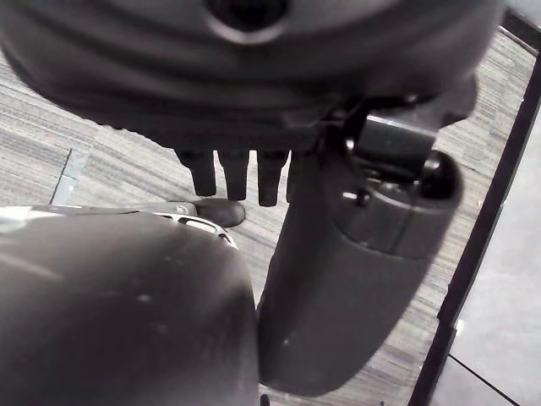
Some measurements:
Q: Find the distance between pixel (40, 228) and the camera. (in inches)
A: 3.5 inches
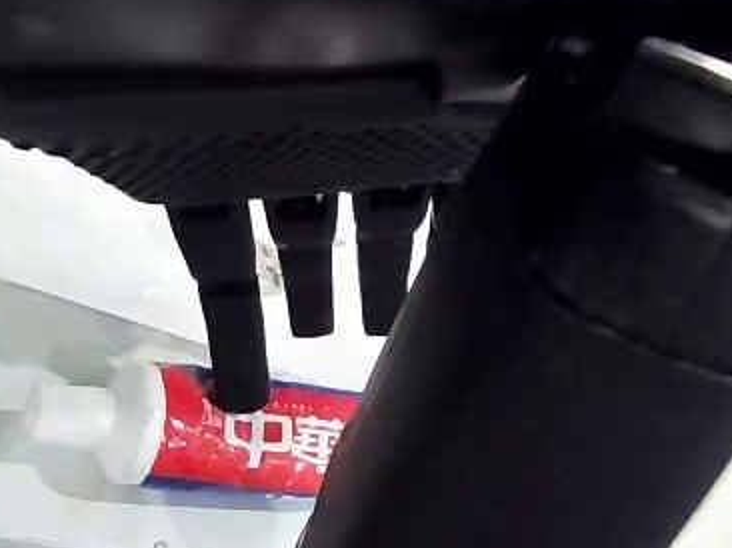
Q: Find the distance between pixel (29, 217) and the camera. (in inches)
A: 9.9 inches
